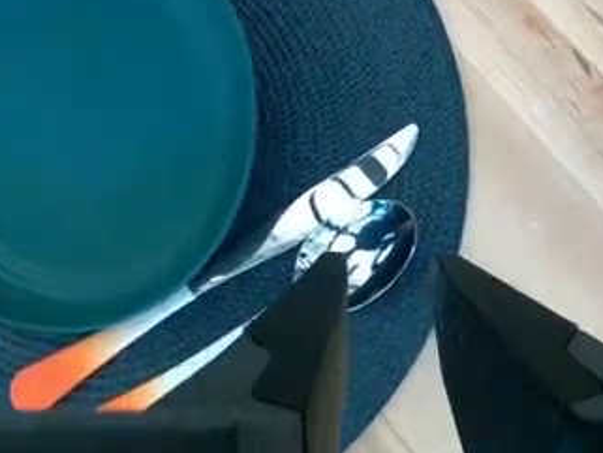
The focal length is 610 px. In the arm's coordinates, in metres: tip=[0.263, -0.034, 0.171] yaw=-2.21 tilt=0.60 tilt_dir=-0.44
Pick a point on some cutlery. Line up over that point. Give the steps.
Cutlery: at (325, 232)
Going straight down, the gripper lands at: (411, 306)
Gap right in the image ≈ -0.037 m
Gap up in the image ≈ 0.033 m
Image right, in the arm's axes = (cos(yaw), sin(yaw)) = (cos(-2.21), sin(-2.21)) = (-0.597, -0.803)
Image up, in the arm's axes = (-sin(yaw), cos(yaw)) = (0.803, -0.597)
Move = gap right × image right + gap up × image up = -0.037 × (-0.597, -0.803) + 0.033 × (0.803, -0.597) = (0.049, 0.010) m
Goal = tip + move = (0.263, -0.034) + (0.049, 0.010) = (0.312, -0.024) m
Distance to move = √(0.049² + 0.010²) = 0.050 m
Lined up to begin with (within 0.02 m)? 0.050 ≥ 0.02, so no
